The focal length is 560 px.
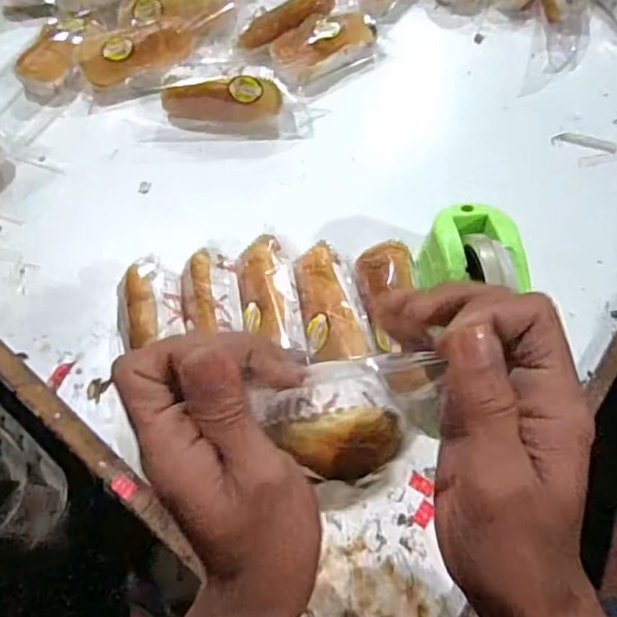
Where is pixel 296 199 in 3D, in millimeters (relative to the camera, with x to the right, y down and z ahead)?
(-14, -121, 607)

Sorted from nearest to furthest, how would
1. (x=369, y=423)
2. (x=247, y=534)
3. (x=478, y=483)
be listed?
(x=478, y=483) < (x=247, y=534) < (x=369, y=423)

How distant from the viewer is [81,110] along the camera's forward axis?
2.186ft

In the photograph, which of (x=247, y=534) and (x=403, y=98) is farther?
(x=403, y=98)

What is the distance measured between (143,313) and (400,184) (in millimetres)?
316

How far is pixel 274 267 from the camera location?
50.7 centimetres

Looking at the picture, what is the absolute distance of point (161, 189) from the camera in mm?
615

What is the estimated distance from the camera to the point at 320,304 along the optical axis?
49.3cm

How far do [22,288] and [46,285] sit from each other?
0.023 meters

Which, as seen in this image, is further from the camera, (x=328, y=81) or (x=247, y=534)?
(x=328, y=81)

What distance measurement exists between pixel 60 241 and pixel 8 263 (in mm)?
54

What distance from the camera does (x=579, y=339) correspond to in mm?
529

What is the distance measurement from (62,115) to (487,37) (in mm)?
555

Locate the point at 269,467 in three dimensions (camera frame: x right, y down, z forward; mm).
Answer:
(-15, 59, 220)

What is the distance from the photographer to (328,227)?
597 mm

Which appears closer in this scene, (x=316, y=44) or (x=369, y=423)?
(x=369, y=423)

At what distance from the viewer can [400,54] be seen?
699mm

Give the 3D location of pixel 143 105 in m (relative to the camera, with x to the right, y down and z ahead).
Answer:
(-0.205, -0.253, 0.669)

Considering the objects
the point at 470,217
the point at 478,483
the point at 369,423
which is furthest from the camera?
the point at 470,217

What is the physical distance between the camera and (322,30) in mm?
665

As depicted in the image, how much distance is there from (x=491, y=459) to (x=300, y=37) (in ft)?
1.998

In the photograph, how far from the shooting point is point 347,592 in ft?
1.461

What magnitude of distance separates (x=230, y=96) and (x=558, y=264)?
397mm
